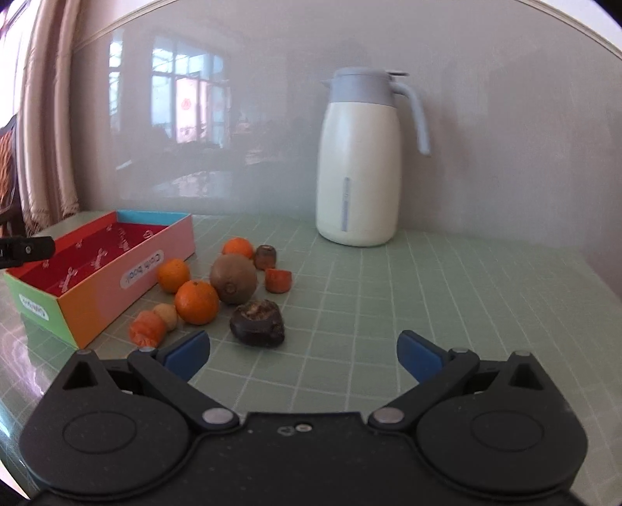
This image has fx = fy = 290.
Q1. If the aim is to nudge the brown kiwi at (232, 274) so it ends up nearer the white jug, should the gripper contact the brown kiwi on its left or right side from the camera's perspective?
A1. left

Q2. If the box at (117, 267) were pushed a little toward the left edge of the frame, would it get farther from the centre?
A2. yes

Q3. After rotating the image a quarter turn to the right, would the white jug sit below or above the brown kiwi?
A3. below

